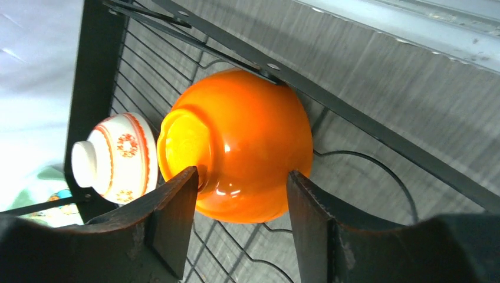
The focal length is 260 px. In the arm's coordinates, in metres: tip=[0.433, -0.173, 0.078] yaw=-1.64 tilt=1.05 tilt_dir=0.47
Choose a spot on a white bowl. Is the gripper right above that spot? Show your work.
White bowl: at (113, 158)
Going straight down, the gripper lands at: (241, 175)
Error right in the image ≈ -0.173 m
Error up in the image ≈ 0.000 m
Image right, in the arm's axes = (cos(yaw), sin(yaw)) = (cos(-1.64), sin(-1.64)) = (-0.069, -0.998)
Image up, in the arm's axes = (-sin(yaw), cos(yaw)) = (0.998, -0.069)
Move = error right * image right + error up * image up = -0.173 * (-0.069, -0.998) + 0.000 * (0.998, -0.069) = (0.012, 0.173) m
Target = tip + move = (0.433, -0.173) + (0.012, 0.173) = (0.445, 0.000) m
Length of the move = sqrt(0.012^2 + 0.173^2) = 0.173 m
Lined up (within 0.02 m)? 0.173 >= 0.02, so no
